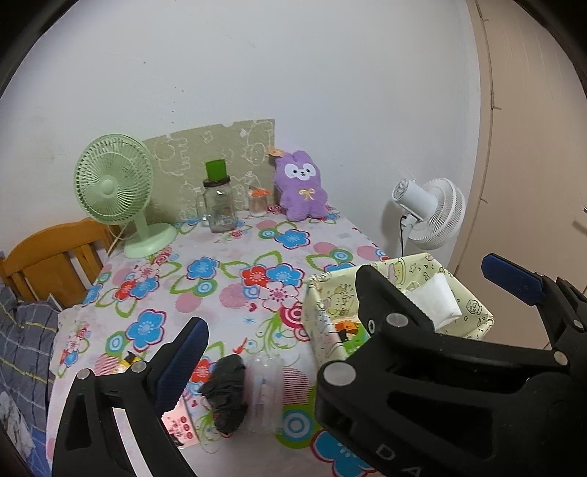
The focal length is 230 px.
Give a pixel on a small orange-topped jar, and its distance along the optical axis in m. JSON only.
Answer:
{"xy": [257, 202], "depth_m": 0.630}

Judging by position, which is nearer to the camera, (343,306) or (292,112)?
(343,306)

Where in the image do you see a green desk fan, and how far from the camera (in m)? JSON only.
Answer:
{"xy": [117, 198], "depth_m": 0.365}

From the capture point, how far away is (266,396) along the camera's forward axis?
8.49 inches

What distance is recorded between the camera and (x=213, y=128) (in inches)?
21.70

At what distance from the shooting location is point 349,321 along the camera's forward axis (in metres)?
0.28

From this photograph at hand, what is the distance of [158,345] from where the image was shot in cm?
28.5

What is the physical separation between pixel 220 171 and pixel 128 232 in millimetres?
406

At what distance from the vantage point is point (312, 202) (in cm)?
60.7

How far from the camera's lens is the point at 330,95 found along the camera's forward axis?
1.918 feet

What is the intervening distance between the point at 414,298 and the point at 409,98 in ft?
2.66

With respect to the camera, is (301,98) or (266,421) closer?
(266,421)

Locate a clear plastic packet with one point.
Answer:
(264, 389)

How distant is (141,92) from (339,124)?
25.17 inches

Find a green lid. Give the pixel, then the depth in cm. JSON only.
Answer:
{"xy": [216, 170], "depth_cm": 50.4}

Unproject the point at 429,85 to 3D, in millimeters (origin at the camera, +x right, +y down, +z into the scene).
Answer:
(558, -715, 611)

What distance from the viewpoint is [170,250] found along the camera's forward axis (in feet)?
1.69

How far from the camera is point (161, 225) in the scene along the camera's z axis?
1.951ft

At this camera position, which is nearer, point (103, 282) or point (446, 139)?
point (103, 282)

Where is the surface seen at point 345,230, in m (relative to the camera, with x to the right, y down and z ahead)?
(0.128, -0.068, 0.574)

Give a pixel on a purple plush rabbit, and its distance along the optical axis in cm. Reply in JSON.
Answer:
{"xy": [301, 193], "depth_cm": 60.0}

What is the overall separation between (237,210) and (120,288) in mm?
434

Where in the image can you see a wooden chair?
(55, 257)
